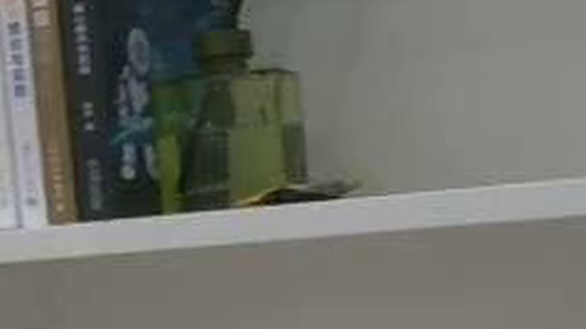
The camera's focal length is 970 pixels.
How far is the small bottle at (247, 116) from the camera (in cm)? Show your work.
True size ≈ 9.6 cm
Edge pixels: (157, 125), (301, 112)
Size in the image = √((301 − 157)² + (125 − 112)²) = 145 px
Depth = focal length × true size / size in the image = 970 × 9.6 / 145 = 64.2 cm
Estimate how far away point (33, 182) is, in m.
0.588
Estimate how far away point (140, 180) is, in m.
0.611
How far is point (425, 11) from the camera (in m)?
0.716
